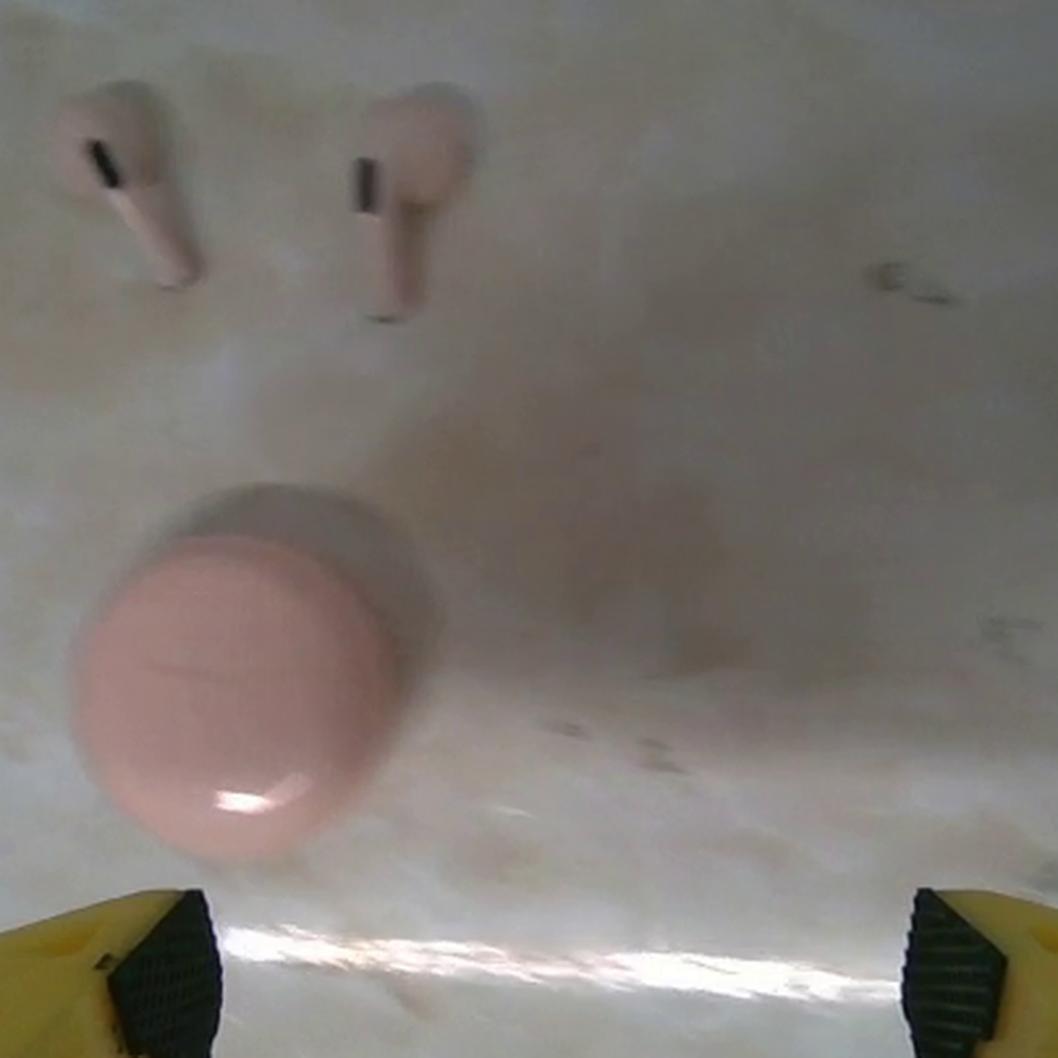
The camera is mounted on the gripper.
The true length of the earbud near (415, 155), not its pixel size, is 4 cm.
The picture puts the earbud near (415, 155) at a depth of 16 cm.
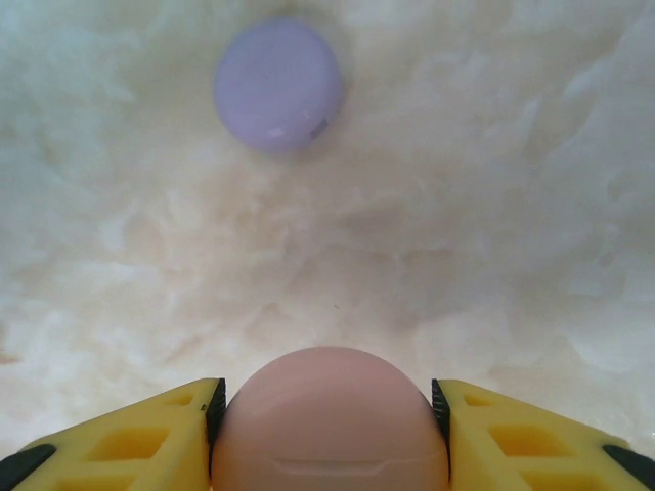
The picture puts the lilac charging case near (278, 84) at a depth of 14 cm.
